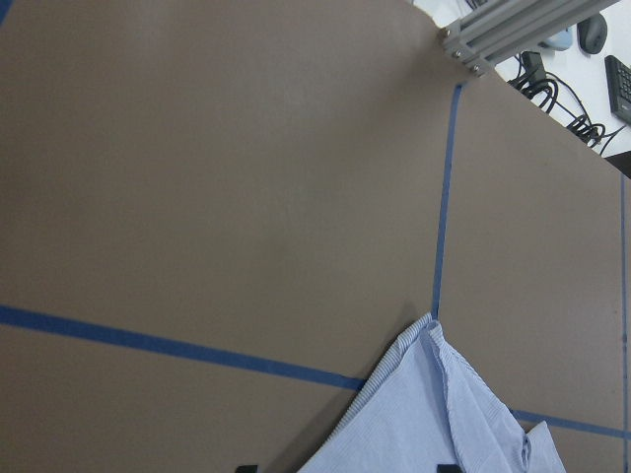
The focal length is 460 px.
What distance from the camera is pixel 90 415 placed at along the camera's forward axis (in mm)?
265

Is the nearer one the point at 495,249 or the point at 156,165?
the point at 156,165

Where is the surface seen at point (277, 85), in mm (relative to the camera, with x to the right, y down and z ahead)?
(-32, -128, 381)

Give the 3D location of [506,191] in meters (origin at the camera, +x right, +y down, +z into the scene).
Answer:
(0.226, -0.057, 0.545)

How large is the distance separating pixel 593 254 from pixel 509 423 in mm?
317

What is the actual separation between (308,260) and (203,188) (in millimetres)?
99

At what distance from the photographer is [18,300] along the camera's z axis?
25.5 centimetres

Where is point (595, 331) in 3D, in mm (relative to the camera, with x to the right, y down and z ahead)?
(373, 124, 612)

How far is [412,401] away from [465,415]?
0.07 meters

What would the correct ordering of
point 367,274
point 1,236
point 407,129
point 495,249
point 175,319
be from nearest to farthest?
point 1,236 < point 175,319 < point 367,274 < point 407,129 < point 495,249

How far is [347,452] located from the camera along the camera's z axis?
351mm

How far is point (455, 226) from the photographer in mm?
475

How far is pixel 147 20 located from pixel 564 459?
608 mm

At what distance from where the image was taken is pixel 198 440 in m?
0.30

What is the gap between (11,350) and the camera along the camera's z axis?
249mm

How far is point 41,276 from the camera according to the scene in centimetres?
26.4

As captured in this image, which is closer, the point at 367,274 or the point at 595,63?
the point at 367,274

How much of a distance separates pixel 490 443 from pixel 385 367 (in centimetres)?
15.6

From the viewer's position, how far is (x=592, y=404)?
0.58 m

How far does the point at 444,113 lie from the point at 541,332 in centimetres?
27.5

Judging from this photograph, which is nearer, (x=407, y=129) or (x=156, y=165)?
(x=156, y=165)

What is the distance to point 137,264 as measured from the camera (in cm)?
29.4

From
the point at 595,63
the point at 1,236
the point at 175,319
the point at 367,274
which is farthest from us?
the point at 595,63
